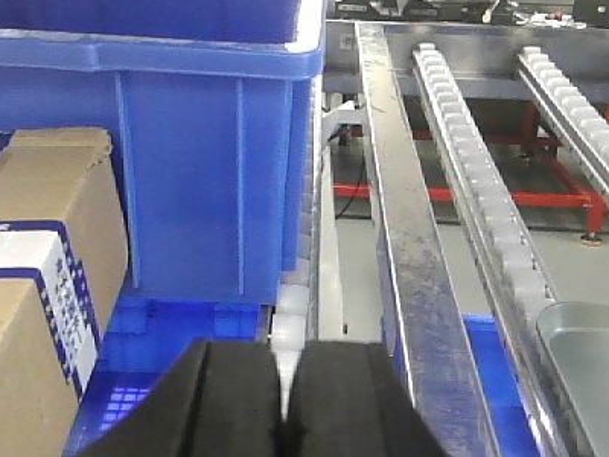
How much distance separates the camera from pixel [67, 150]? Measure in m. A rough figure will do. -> Approx. 0.38 m.
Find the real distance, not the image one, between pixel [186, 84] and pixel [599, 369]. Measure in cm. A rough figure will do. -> Approx. 28 cm.
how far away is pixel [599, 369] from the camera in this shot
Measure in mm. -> Approx. 437 mm.
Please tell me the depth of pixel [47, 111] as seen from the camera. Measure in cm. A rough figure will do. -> Approx. 40 cm.
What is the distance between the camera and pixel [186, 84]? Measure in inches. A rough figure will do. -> Approx. 15 in.
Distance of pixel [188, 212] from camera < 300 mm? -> No.
